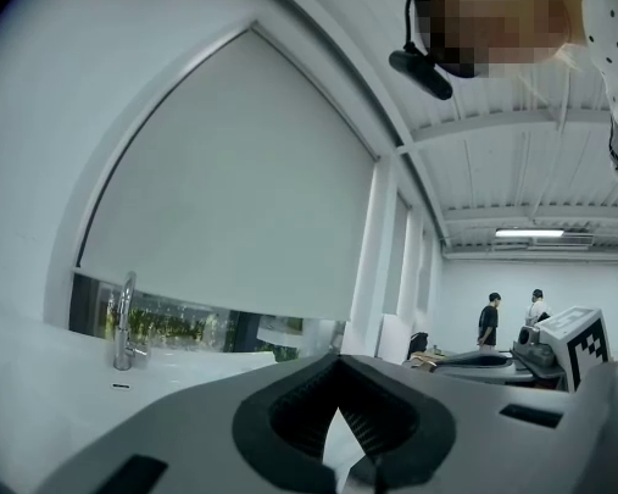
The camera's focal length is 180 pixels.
(1) Camera-to-pixel x=391, y=138 range in m? Just the number.
Solution: 1.6
(2) Pixel x=200, y=115 vs pixel x=478, y=204: is the first one farther from the camera?
Solution: No.
(3) Distance from pixel x=332, y=139 to pixel x=200, y=115 in m? Just the number.
Solution: 0.9
(4) what depth is pixel x=478, y=231 at
(in m) Just the number.
Solution: 2.7
(5) Depth check: which is nearer the camera, pixel x=332, y=139 or pixel x=458, y=199?
Solution: pixel x=332, y=139
(6) depth from camera for pixel x=350, y=225
(in m) Just the number.
Solution: 1.4
(7) distance from pixel x=391, y=138 to pixel x=350, y=225 in m? Just the number.
Solution: 1.1
